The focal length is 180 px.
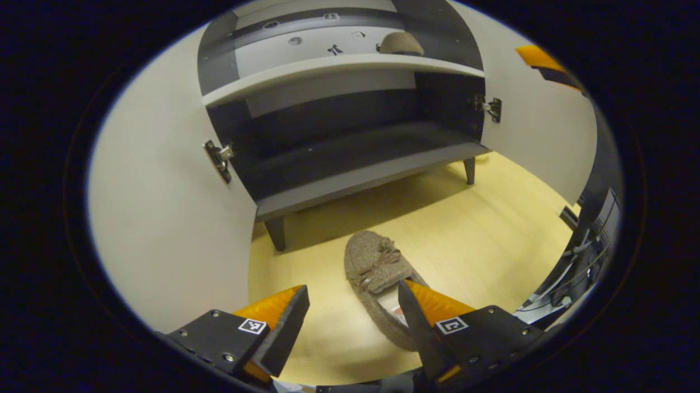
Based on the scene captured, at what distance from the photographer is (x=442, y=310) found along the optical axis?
78 millimetres

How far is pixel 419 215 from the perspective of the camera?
32.5 cm

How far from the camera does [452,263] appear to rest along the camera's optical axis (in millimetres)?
234

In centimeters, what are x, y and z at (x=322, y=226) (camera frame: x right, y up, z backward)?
(-5.3, -6.7, -33.9)

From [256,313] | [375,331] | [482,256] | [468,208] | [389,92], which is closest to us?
[256,313]

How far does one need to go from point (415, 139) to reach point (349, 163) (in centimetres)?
16.0

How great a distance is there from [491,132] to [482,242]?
0.805 ft

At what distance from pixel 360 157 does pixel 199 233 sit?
0.272 meters

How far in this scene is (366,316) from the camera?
0.197 metres

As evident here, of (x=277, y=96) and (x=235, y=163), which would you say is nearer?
(x=235, y=163)

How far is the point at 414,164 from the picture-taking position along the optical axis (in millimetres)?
265

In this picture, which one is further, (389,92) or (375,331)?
(389,92)

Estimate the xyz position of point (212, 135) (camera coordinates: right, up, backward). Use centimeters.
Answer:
(-16.3, 8.3, -15.3)

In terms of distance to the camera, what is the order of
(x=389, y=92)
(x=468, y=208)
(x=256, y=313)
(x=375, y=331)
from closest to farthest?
(x=256, y=313)
(x=375, y=331)
(x=468, y=208)
(x=389, y=92)

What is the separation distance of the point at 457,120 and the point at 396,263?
15.23 inches

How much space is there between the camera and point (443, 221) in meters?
0.301

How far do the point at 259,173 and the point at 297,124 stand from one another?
0.184 m

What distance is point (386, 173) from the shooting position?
258 mm

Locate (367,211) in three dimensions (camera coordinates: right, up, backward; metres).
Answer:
(0.034, -0.035, -0.355)

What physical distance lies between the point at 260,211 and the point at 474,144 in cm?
42.7

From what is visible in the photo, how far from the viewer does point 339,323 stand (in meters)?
0.190

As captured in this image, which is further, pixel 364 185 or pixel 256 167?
pixel 256 167

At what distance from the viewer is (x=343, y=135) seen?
1.332 feet
